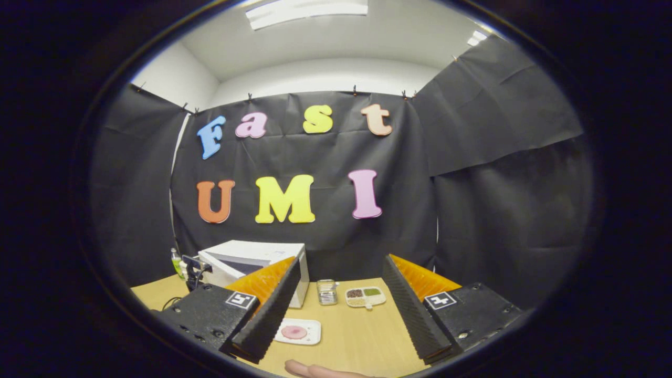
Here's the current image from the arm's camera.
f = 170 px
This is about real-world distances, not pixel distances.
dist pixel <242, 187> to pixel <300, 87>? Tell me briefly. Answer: The Euclidean distance from pixel <242, 187> to pixel <300, 87> measures 0.924 metres.
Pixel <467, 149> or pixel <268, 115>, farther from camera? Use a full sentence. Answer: Of pixel <467, 149> and pixel <268, 115>, the one farther from the camera is pixel <268, 115>.
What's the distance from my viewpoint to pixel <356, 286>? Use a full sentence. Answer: From where the picture was taken, pixel <356, 286> is about 0.645 metres away.
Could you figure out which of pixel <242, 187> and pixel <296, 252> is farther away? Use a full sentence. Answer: Of pixel <242, 187> and pixel <296, 252>, the one sitting further away is pixel <242, 187>.
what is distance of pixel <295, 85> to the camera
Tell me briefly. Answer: Pixel <295, 85> has a depth from the camera of 0.995 metres.
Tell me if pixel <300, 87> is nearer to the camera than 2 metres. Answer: yes
